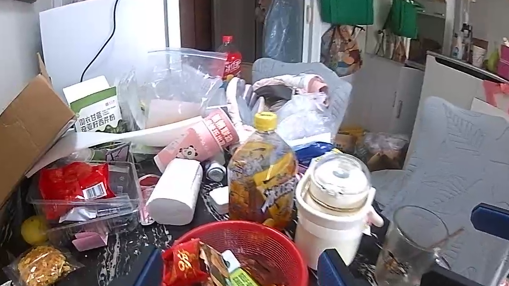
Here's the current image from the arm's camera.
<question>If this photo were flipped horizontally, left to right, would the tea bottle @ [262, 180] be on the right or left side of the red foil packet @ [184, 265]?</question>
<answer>Left</answer>
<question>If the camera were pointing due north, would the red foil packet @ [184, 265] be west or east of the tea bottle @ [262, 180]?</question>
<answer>West</answer>
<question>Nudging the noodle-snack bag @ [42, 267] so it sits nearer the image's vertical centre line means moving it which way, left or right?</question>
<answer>Right</answer>
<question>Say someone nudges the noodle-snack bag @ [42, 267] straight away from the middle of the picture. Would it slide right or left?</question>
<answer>Left</answer>
